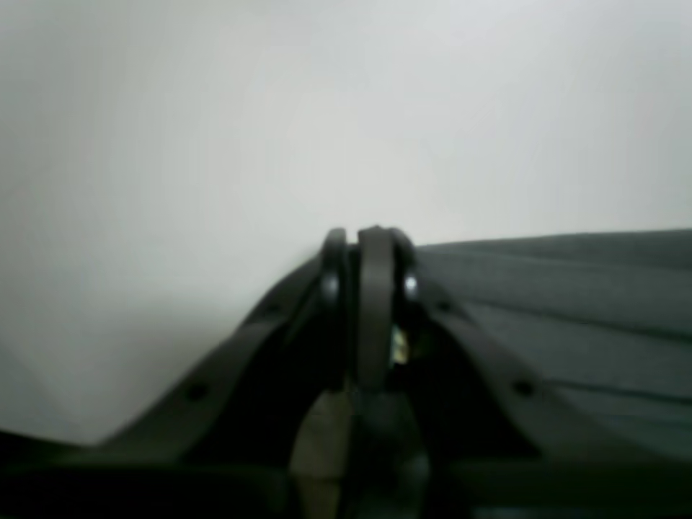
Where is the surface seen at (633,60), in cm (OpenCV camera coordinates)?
(8.2, -5.7, 10.7)

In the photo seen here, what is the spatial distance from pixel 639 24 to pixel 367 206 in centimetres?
9.4

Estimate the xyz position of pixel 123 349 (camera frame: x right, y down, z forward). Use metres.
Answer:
(-0.101, 0.041, 0.183)

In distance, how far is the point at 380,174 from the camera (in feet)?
0.440

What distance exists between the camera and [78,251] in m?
0.168

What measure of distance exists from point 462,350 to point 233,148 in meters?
0.108

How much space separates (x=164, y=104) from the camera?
139 millimetres

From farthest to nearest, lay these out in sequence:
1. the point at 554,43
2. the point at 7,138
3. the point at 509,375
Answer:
the point at 7,138 → the point at 554,43 → the point at 509,375

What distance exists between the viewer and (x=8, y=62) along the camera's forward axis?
0.469 ft

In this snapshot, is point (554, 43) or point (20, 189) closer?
point (554, 43)

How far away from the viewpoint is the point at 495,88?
11.7cm

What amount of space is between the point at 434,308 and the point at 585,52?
88 mm

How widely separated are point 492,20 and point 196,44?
0.301ft

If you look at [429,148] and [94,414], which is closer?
[429,148]

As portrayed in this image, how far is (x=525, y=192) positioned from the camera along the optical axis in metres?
0.126

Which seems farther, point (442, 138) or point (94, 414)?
point (94, 414)

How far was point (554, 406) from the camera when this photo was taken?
0.059m

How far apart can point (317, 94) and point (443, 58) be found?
0.041 metres

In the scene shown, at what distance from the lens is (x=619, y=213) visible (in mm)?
122

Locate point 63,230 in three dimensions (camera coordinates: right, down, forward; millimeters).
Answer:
(-115, -12, 165)

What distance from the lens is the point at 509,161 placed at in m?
0.124

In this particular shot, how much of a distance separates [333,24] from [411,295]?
0.085 meters

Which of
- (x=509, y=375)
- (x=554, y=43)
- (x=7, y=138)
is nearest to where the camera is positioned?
(x=509, y=375)
